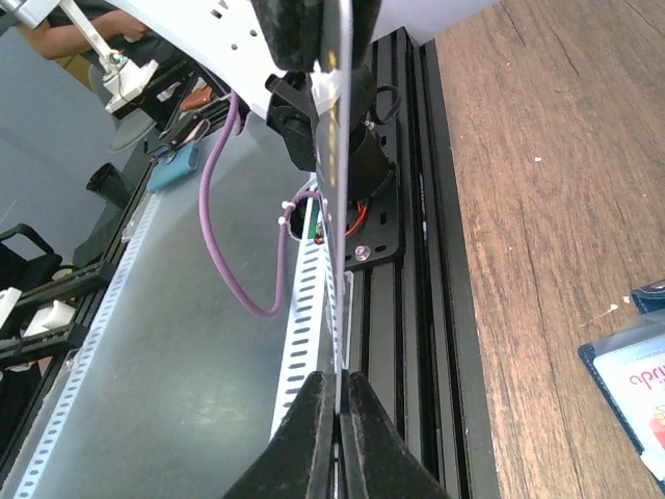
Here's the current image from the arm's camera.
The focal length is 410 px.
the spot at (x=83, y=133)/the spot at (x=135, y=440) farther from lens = spot at (x=83, y=133)
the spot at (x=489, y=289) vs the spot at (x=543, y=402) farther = spot at (x=489, y=289)
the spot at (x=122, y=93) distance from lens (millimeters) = 1162
